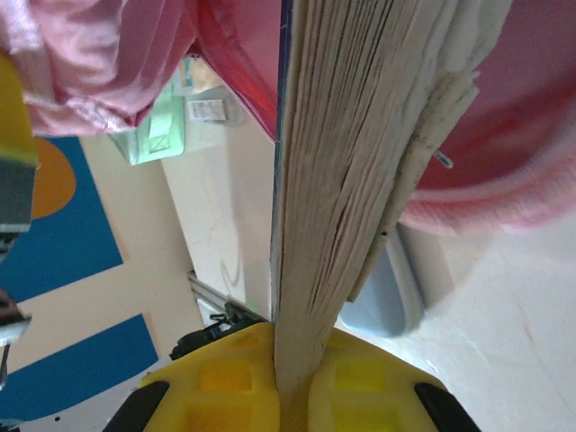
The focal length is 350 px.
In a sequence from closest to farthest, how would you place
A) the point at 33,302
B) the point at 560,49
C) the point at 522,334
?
the point at 560,49, the point at 522,334, the point at 33,302

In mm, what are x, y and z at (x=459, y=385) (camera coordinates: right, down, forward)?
(141, 138, 285)

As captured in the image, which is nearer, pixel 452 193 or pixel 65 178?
pixel 452 193

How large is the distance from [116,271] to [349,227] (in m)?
0.800

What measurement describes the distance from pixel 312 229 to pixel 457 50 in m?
0.036

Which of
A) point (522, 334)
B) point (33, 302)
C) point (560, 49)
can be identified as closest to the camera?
point (560, 49)

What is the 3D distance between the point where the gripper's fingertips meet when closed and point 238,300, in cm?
55.9

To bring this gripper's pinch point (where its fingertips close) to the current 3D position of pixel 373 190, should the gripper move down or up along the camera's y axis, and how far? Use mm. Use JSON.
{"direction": "up", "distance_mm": 38}

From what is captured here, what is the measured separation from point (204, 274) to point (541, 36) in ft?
2.269

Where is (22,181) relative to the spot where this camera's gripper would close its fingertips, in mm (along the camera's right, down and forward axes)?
(-103, -47, 42)

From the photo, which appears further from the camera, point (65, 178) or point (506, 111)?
point (65, 178)

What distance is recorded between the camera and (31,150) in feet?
0.443

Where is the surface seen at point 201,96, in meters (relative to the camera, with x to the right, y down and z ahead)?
(-0.111, -0.156, 0.461)

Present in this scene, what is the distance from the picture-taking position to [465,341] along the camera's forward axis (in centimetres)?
26.6

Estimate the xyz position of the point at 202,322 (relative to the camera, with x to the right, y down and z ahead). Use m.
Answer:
(-0.213, 0.270, 0.894)

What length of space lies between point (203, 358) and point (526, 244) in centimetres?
21.1

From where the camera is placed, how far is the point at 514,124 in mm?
194

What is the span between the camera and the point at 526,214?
20.4 centimetres

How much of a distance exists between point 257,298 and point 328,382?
1.671ft

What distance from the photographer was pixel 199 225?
68.3cm

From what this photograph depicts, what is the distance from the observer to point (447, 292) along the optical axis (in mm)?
265

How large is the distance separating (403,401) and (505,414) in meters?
0.271

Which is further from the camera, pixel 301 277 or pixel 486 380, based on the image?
pixel 486 380

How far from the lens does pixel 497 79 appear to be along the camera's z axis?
0.193 metres

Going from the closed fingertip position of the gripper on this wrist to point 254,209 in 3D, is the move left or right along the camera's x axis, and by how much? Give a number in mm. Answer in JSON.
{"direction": "left", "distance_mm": 44}

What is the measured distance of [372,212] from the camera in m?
0.061

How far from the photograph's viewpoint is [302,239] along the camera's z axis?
0.062 m
